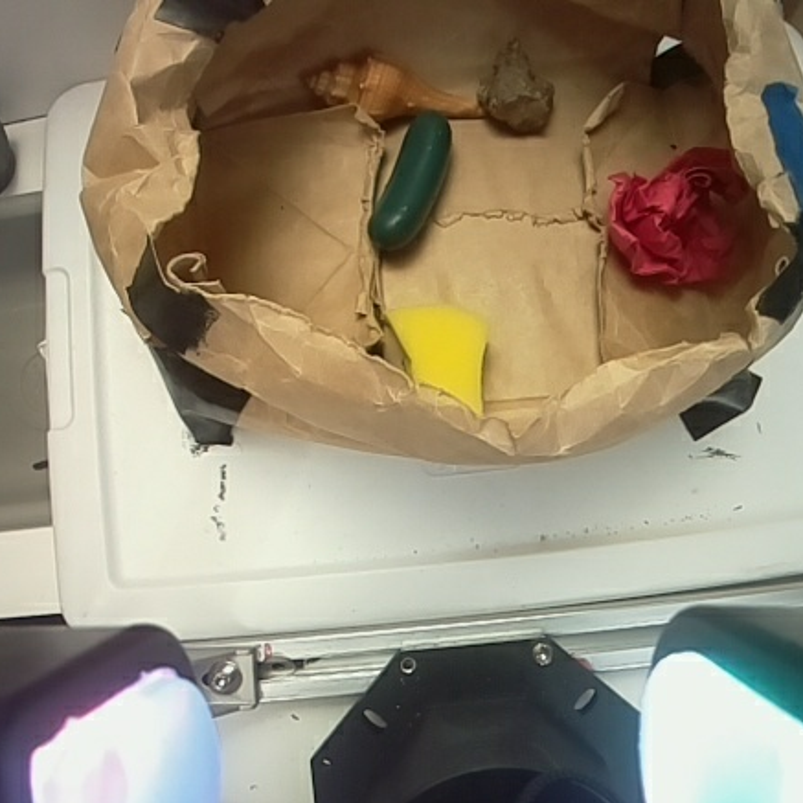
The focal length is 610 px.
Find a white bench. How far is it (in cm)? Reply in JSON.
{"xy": [451, 522], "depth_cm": 28.3}
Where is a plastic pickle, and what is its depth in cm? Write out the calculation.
Location: (408, 182)
Edges: (391, 175), (440, 196)
Apparent span = √((440 - 391)² + (196 - 175)²) = 53 px
True span ≈ 2.4 cm
Distance from the camera = focal length · true span / apparent span = 610 · 2.4 / 53 = 27.6 cm
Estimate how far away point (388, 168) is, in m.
0.295
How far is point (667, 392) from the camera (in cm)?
16.5
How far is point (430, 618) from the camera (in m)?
0.279
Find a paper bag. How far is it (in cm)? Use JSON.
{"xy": [305, 370], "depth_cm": 16.6}
